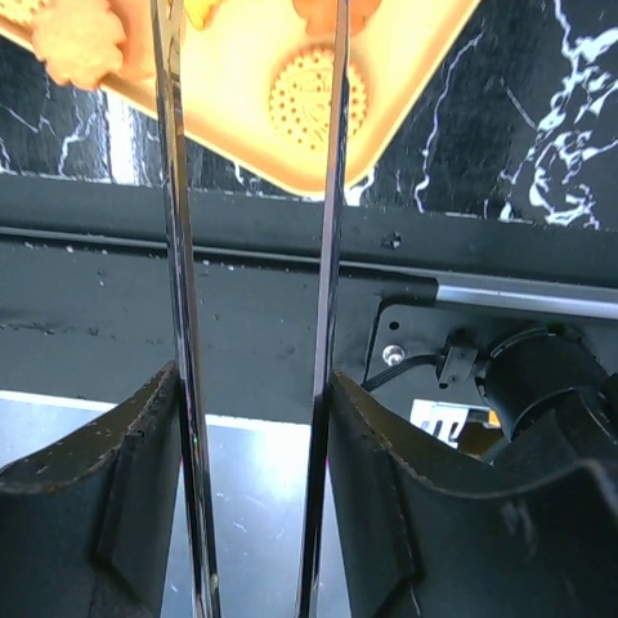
If you faced the camera, which of your ears, left or right, would be farther from the orange cookie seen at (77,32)? -> Left.
If horizontal pixel positions are counted from the image's right edge, is the orange cookie's value smaller or larger than the gripper's? -> Larger.
